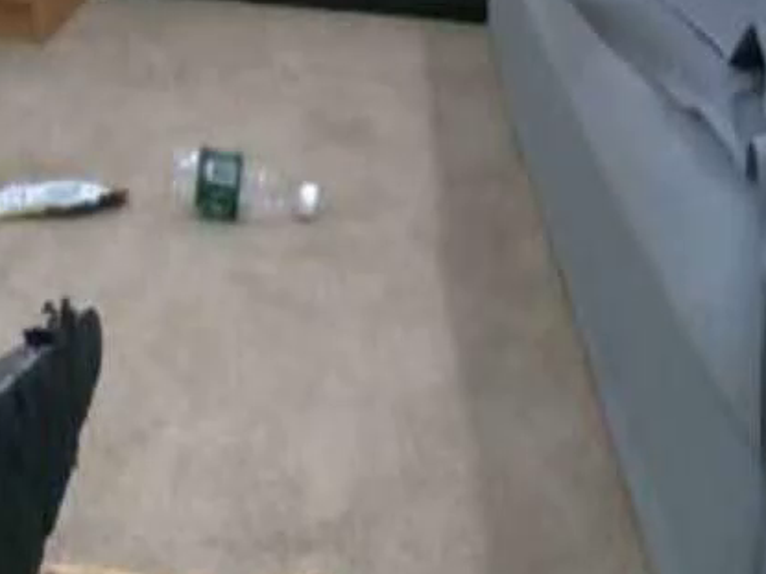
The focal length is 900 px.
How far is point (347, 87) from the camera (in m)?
1.53
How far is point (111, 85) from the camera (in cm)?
145.0
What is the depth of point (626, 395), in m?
0.75
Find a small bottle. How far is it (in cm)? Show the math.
Pixel: (226, 189)
Edges: (172, 184), (316, 184)
Apparent size = 316 - 172 = 144 px
True size ≈ 17.6 cm
Distance from the camera = focal length · true size / apparent size = 900 · 17.6 / 144 = 110.0 cm
